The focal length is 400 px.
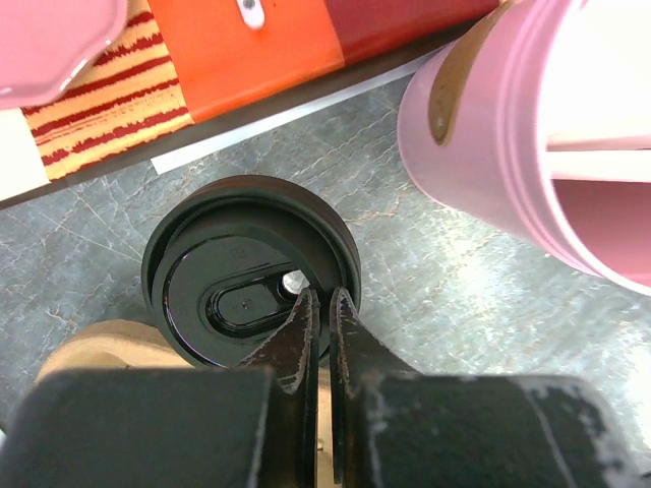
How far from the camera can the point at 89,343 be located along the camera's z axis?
0.20 meters

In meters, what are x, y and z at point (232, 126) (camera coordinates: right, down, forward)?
(-0.059, -0.071, 0.237)

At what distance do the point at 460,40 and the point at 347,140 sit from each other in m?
0.09

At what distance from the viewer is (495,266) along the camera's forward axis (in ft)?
0.89

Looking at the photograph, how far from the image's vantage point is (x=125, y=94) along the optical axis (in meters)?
0.23

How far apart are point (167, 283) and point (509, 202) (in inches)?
4.78

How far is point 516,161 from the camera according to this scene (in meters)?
0.11

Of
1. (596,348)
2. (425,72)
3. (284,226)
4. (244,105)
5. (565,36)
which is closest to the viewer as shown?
(565,36)

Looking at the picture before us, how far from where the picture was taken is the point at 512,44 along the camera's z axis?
0.362 ft

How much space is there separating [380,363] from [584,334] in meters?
0.28

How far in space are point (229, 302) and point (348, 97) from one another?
14.8cm

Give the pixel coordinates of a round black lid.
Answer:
(233, 299)

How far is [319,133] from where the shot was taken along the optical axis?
9.56 inches

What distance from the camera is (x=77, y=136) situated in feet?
0.74

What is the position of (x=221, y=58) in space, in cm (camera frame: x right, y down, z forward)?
(-6.2, -10.6, 22.4)

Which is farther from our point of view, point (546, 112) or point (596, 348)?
point (596, 348)

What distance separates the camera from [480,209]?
15.9 cm

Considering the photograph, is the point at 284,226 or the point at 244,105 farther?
the point at 244,105
